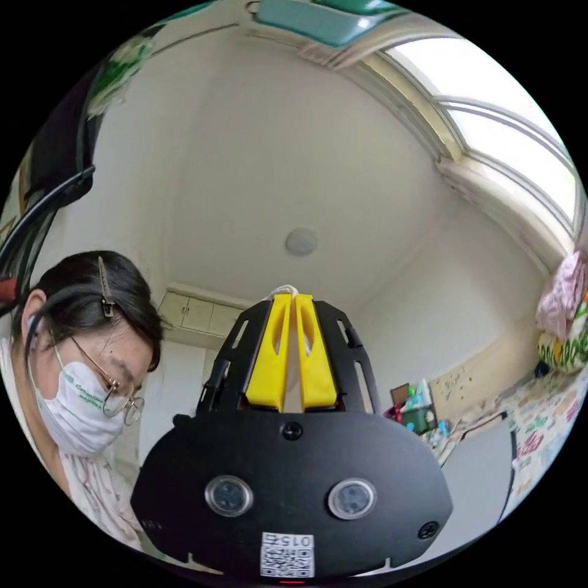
Quick one: depth of the spot at pixel (381, 305)?
a) 4.29 m
b) 7.25 m
a
Depth-wise, which is further back, the spot at pixel (173, 236) or the spot at pixel (287, 163)?
a) the spot at pixel (287, 163)
b) the spot at pixel (173, 236)
b
In this picture, how far from the camera is the spot at pixel (361, 171)?
a) 2.51 m
b) 5.21 m
a
